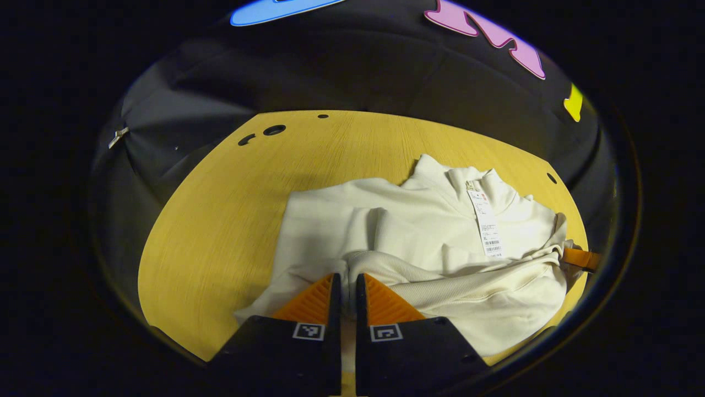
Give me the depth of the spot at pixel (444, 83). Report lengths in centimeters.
27.2 centimeters
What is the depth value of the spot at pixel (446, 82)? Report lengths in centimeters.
26.9 centimeters
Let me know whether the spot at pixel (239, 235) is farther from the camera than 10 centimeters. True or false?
true
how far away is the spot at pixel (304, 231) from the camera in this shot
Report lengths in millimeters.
173 millimeters
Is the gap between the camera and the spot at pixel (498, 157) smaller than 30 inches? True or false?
true
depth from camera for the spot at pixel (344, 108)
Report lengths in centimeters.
41.3 centimeters
